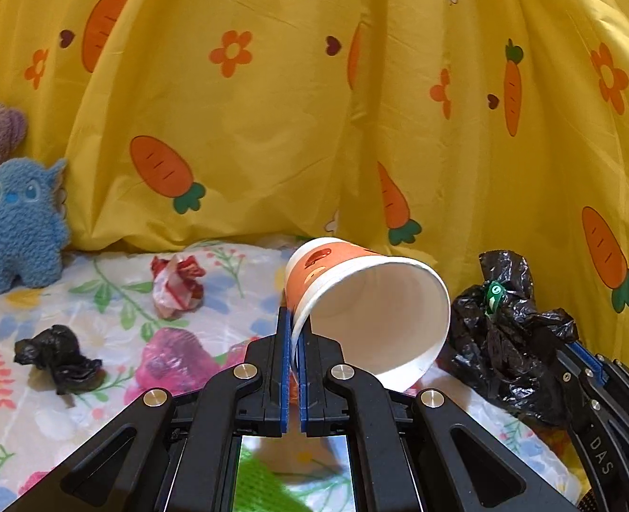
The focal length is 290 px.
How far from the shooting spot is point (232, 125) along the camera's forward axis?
404 mm

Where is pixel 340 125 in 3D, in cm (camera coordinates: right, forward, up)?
(4.3, 42.2, 20.4)

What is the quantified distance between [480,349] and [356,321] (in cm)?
28.2

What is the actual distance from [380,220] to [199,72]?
16.75 inches

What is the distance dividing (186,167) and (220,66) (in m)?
0.184

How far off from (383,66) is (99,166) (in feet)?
1.568

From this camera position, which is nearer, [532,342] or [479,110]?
[532,342]

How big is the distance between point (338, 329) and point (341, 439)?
0.155m

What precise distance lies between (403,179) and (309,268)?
39.9cm

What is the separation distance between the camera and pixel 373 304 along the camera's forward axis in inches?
6.24

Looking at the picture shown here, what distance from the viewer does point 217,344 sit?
0.320 metres

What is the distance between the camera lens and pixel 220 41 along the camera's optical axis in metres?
0.356

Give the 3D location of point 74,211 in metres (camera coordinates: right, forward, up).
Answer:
(-0.373, 0.330, 0.067)

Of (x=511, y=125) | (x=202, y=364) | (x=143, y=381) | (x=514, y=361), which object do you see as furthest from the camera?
(x=511, y=125)

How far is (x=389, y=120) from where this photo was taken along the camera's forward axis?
0.443m

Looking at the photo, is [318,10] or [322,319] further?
[318,10]

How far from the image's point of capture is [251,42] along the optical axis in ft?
1.134

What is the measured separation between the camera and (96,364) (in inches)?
8.26

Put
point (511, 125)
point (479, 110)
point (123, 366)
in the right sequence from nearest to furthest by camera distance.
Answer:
point (123, 366), point (511, 125), point (479, 110)

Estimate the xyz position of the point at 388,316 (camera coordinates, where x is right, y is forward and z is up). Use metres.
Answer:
(0.040, 0.149, -0.032)

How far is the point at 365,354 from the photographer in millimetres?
148

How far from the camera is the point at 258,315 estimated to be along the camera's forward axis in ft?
1.270
